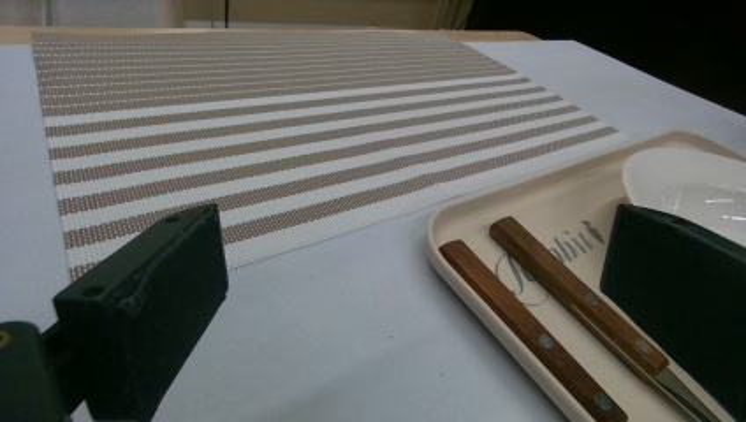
**Keeping the beige tray at (563, 203) where it is, which way must the white deep plate at (681, 181) be moved to reach it, right or left?
(A) left (B) right**
A

**Hey, can you tell me if the wooden handle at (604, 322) is narrower than 2.4 cm?
(A) Yes (B) No**
A

**Considering the location of the wooden handle at (604, 322), what displacement along the camera's left/right, up/down and forward/back would the white deep plate at (681, 181) need to reach it?
(A) right by 11 cm, up by 7 cm and back by 9 cm (B) right by 11 cm, down by 7 cm and back by 9 cm (C) left by 11 cm, up by 7 cm and back by 9 cm (D) left by 11 cm, down by 7 cm and back by 9 cm**
D

**Against the wooden handle, is the beige tray at (563, 203) nearer to or farther from the camera? Pick closer or farther.
(A) closer (B) farther**
B

**Looking at the picture, is the beige tray at (563, 203) down or up from the wooden handle? Just say which.
(A) down (B) up**
B

